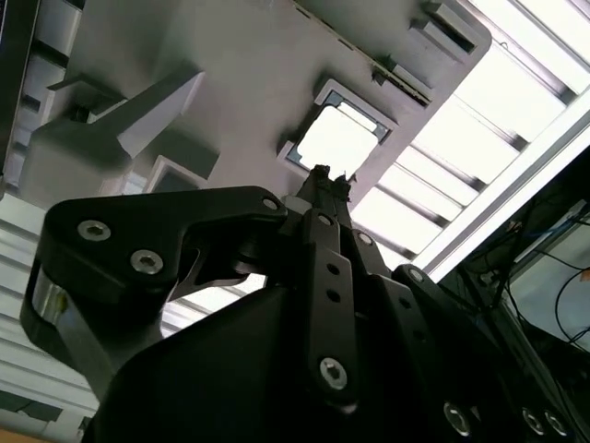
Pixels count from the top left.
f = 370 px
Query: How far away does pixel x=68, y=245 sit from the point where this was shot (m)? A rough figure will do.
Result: 0.07 m
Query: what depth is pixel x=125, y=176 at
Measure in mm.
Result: 126 mm
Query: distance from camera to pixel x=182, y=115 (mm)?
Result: 247 mm
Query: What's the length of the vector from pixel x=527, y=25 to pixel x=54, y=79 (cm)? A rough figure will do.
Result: 30 cm
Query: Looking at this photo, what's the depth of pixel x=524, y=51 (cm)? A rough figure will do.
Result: 23 cm
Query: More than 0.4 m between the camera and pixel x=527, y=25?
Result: Nope
